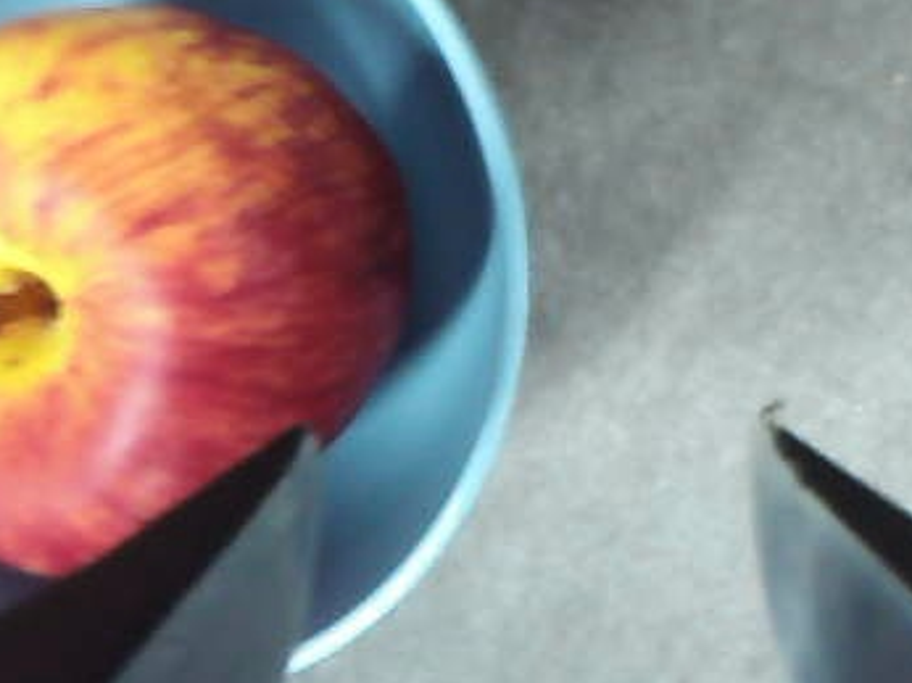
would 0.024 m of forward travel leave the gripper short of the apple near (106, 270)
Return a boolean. false
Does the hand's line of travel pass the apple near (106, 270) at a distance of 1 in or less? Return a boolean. false
